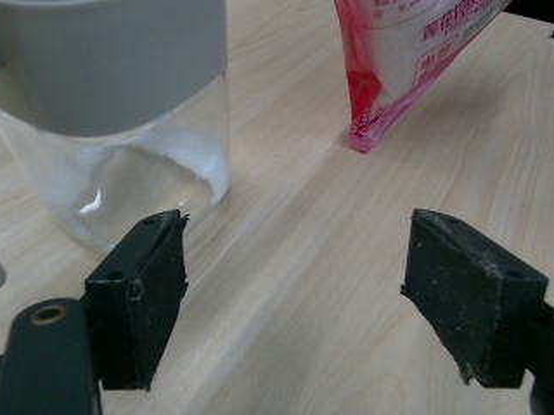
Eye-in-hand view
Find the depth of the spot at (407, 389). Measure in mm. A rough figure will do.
131 millimetres.
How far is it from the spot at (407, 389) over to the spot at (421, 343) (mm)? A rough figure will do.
19 millimetres or so.
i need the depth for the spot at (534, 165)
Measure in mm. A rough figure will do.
218 millimetres, roughly.
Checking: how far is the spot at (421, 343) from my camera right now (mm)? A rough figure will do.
Approximately 143 millimetres.
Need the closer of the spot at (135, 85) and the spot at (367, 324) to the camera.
Looks like the spot at (135, 85).
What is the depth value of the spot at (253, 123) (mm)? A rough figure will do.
It's roughly 227 millimetres from the lens.
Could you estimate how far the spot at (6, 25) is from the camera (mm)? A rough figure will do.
The depth is 79 millimetres.
